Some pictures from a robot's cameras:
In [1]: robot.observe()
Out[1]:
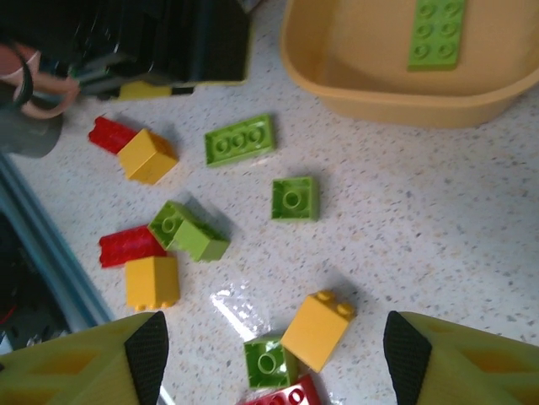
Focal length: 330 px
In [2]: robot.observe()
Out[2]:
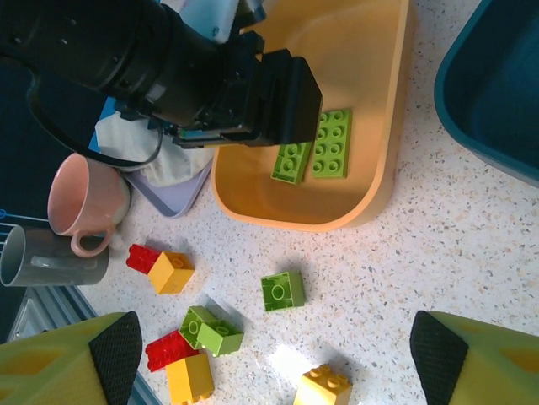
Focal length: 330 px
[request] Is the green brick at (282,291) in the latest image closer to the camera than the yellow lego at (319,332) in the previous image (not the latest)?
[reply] Nope.
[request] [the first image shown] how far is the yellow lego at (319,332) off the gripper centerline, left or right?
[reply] Right: 3.0cm.
